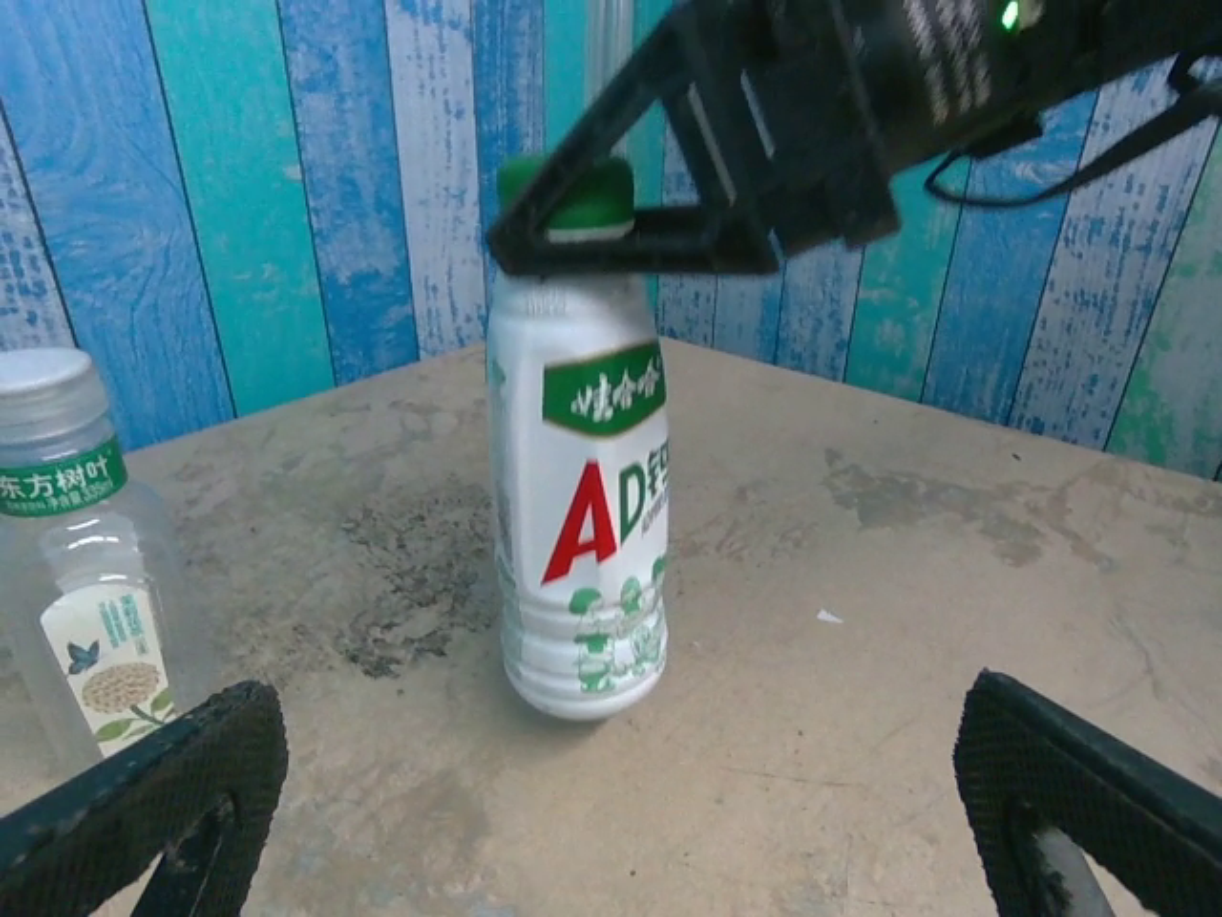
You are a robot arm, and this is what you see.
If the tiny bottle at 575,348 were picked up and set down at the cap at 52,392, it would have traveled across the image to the left.
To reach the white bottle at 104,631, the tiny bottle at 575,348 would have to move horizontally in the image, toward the left.
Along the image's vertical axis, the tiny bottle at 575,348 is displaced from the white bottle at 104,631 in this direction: up.
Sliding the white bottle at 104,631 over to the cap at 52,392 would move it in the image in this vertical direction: up.
